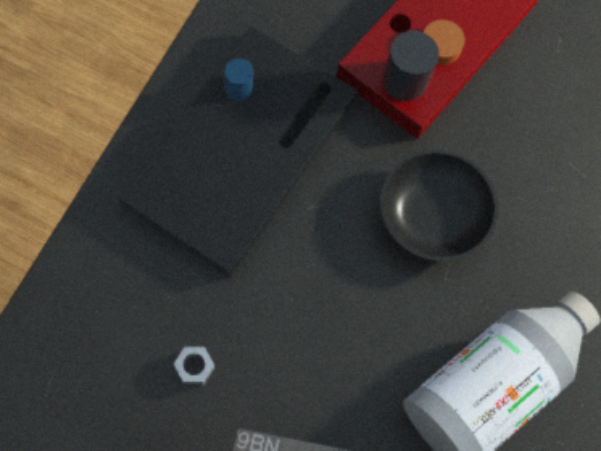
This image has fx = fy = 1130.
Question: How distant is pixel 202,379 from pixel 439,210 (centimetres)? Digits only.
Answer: 22.8

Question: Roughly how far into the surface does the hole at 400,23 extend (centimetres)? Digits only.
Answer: 1.7

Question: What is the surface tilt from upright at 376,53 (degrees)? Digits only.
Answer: 90

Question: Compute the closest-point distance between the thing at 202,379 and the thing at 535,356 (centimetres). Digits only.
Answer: 13.9

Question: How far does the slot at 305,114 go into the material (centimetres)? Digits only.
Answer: 1.4

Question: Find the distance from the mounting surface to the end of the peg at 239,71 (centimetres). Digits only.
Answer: 3.1

